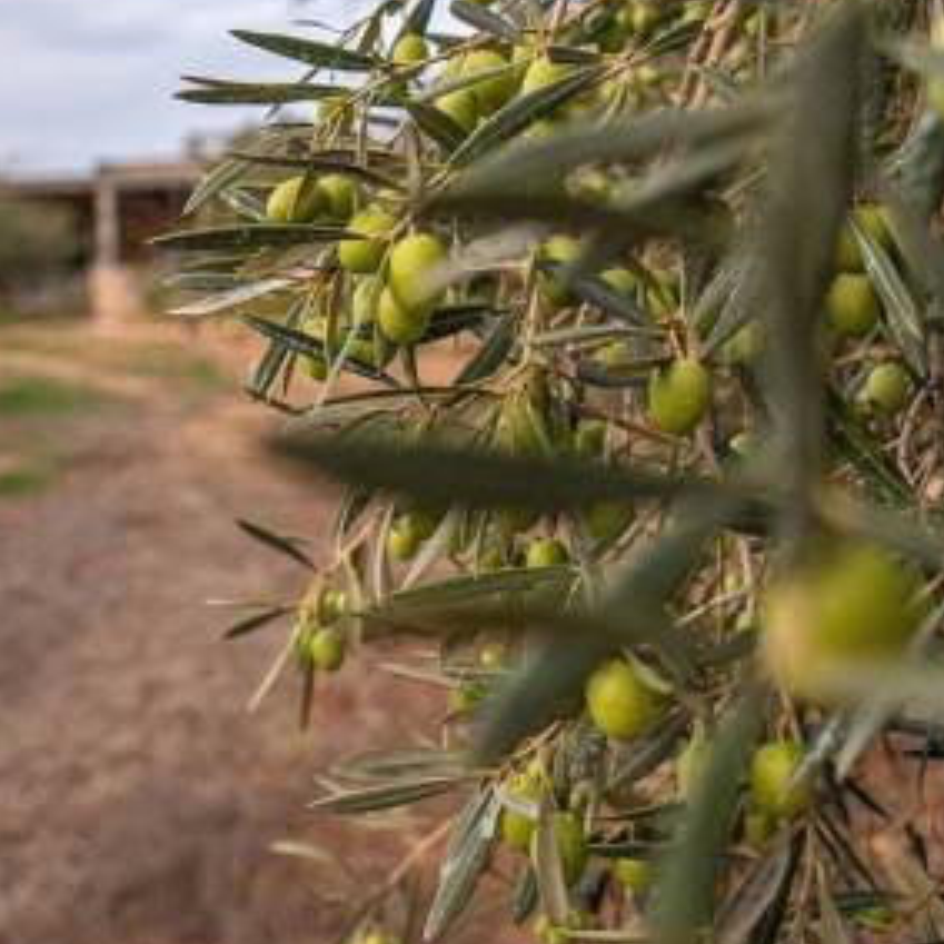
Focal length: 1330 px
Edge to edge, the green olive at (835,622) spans 1.7 centimeters.
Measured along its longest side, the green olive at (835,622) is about 2.5 centimeters.
